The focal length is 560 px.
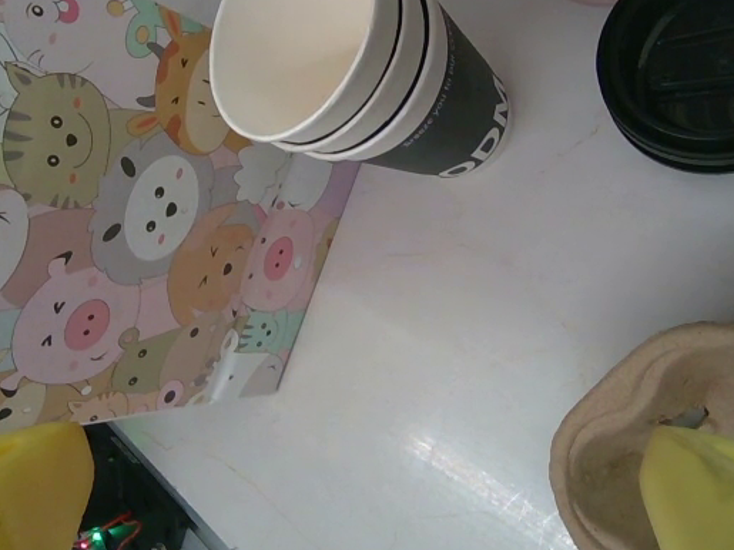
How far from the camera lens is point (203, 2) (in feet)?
1.578

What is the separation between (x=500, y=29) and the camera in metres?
0.309

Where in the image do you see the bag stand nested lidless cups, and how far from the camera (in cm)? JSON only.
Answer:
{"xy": [335, 53], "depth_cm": 25.6}

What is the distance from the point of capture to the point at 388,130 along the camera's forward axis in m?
0.219

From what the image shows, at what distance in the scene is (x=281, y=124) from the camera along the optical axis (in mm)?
222

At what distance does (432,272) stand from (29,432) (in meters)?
0.258

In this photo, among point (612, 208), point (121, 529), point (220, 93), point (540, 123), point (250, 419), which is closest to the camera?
point (220, 93)

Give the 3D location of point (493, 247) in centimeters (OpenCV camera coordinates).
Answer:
(6.9, -1.5, 30.5)

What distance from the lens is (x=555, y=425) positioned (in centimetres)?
28.1

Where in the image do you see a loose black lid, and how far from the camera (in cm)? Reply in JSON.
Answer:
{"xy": [711, 46], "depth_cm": 22.4}

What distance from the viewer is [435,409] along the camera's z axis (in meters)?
0.321

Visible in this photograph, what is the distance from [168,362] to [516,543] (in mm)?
207

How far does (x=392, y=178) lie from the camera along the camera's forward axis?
348 millimetres

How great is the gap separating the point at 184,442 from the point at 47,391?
0.219 m

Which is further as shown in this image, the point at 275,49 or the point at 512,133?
the point at 512,133

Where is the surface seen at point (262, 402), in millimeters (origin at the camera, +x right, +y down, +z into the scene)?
(-75, 92, 407)

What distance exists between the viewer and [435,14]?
0.701 feet

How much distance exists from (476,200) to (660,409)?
144 mm

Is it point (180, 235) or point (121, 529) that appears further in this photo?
point (121, 529)
